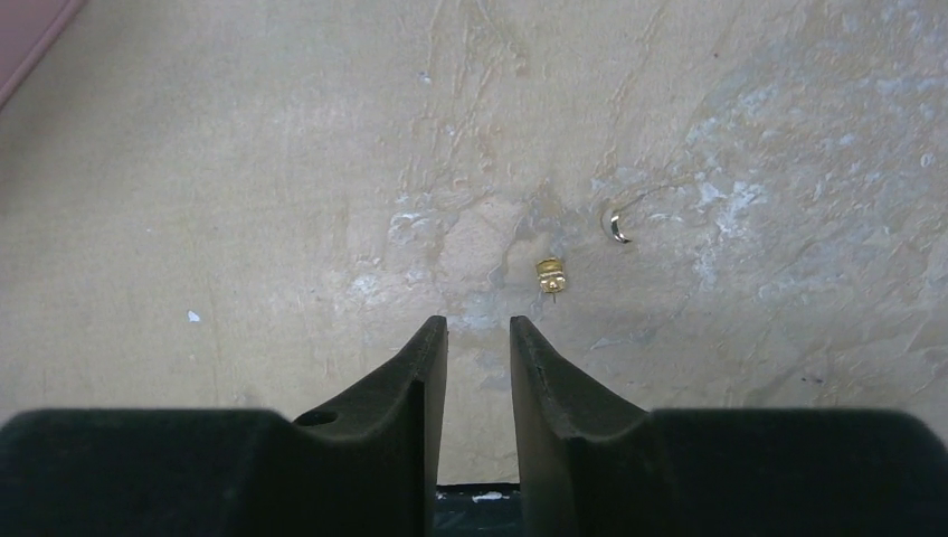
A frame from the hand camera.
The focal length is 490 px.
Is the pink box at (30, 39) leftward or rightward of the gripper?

left

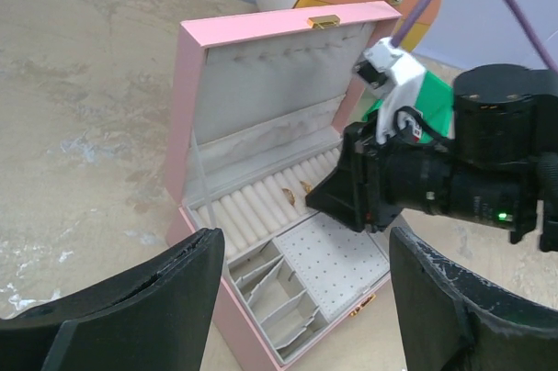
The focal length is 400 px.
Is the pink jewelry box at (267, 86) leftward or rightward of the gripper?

left

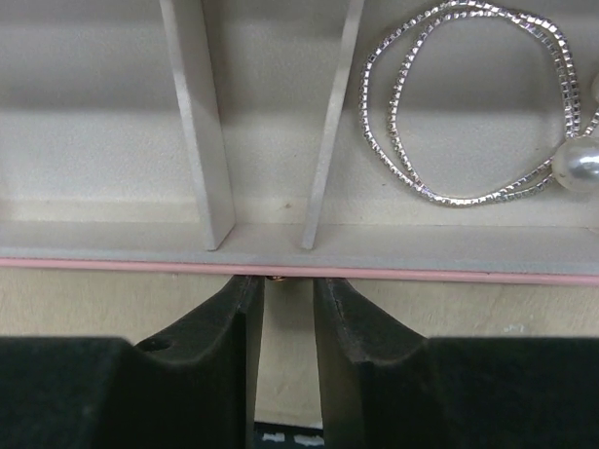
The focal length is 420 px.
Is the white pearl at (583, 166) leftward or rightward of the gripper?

right

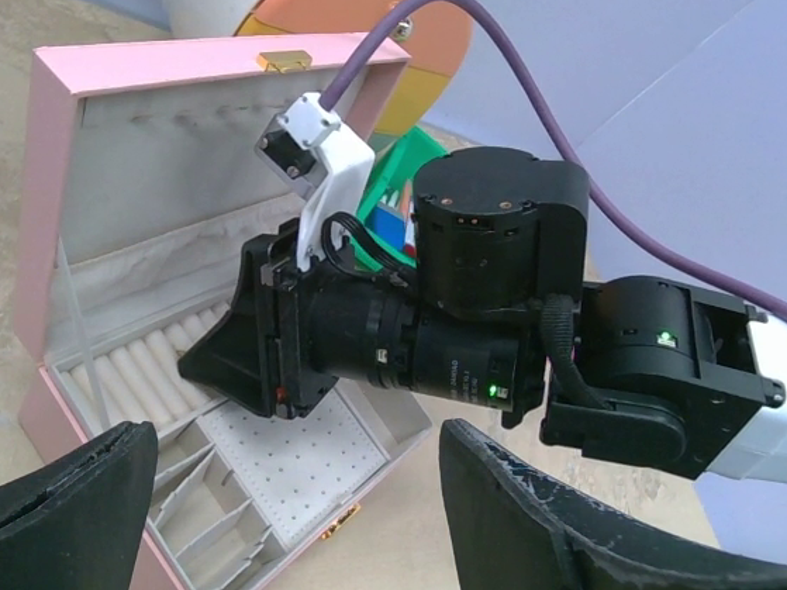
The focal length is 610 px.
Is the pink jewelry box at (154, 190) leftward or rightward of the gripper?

left

